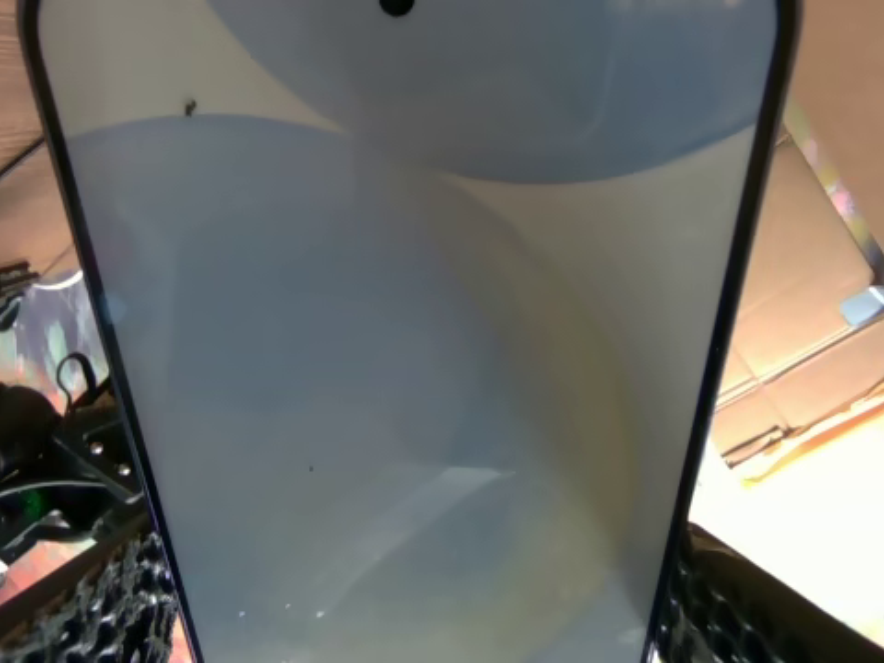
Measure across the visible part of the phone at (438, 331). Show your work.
True span ~ 7.5 cm
Endpoints: (102, 331), (728, 331)
Apparent span = 728 - 102 = 626 px
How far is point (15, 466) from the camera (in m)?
0.461
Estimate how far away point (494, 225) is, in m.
0.066
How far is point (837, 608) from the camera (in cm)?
103.4
